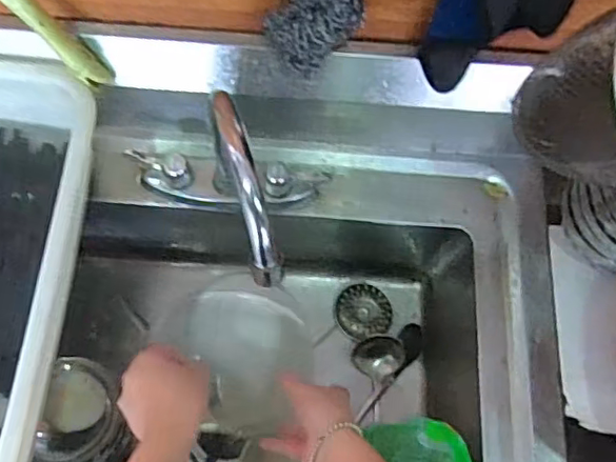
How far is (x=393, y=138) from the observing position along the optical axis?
65.9cm

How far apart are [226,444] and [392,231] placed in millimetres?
338

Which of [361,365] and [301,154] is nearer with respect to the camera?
[301,154]

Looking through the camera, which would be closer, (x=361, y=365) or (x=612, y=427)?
(x=612, y=427)

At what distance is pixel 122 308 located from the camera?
0.757 meters

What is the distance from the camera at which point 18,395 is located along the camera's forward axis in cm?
43.8

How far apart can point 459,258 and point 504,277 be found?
0.188 feet

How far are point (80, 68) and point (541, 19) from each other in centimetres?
36.6

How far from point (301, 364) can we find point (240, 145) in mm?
338

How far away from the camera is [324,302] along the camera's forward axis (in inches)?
30.69

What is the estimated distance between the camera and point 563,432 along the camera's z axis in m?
0.560

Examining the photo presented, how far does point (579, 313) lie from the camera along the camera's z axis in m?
0.607

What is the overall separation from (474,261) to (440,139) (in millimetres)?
136

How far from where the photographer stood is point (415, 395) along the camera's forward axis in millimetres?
741

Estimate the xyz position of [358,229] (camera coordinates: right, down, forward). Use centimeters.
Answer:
(6.5, 0.0, 79.3)

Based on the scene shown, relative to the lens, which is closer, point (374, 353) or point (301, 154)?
point (301, 154)

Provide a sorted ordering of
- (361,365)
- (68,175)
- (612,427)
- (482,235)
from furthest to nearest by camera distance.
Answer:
1. (361,365)
2. (482,235)
3. (612,427)
4. (68,175)

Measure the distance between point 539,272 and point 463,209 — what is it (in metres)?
0.097

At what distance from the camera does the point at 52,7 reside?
518 mm

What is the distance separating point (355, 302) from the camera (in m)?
0.763

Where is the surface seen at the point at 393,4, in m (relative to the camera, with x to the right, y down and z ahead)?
(0.071, -0.188, 0.522)

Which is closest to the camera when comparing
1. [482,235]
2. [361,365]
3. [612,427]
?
[612,427]

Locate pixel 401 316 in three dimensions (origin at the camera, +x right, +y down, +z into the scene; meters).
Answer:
(0.118, 0.109, 0.771)
